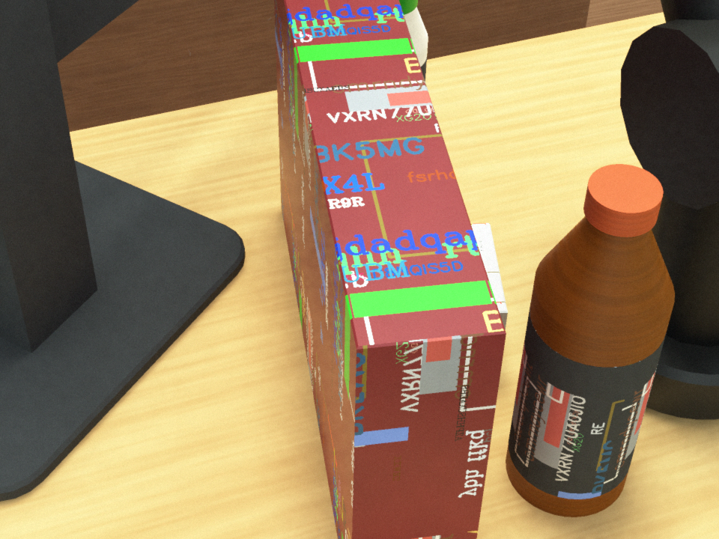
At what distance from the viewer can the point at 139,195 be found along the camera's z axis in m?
0.775

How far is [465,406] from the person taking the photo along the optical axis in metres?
0.495

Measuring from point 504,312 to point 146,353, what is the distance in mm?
190

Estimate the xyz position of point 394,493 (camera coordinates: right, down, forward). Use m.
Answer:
(0.014, 0.092, 0.529)

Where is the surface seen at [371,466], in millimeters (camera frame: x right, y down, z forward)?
(5, 78, 513)

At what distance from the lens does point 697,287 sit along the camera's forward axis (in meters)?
0.636

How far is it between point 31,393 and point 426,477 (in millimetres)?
242

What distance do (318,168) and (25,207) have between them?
0.578 ft

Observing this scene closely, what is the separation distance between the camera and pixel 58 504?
62.9 centimetres

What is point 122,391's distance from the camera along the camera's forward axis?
672mm

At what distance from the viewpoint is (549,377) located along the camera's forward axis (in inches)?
22.40

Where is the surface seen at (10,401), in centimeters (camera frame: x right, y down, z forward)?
(-17.8, 6.8, 66.1)

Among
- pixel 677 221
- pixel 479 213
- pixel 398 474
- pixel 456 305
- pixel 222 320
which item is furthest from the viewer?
pixel 479 213

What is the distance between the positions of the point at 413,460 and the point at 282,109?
0.822 ft

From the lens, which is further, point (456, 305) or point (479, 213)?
point (479, 213)

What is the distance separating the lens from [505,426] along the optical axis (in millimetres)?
668

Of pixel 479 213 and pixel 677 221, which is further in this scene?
pixel 479 213

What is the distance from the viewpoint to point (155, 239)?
2.454 feet

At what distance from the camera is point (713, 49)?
541 mm

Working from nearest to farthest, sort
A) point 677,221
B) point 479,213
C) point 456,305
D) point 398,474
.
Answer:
point 456,305 < point 398,474 < point 677,221 < point 479,213

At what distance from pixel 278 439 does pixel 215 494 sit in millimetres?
45

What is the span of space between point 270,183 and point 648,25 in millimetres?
319

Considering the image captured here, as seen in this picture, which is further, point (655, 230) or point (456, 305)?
point (655, 230)
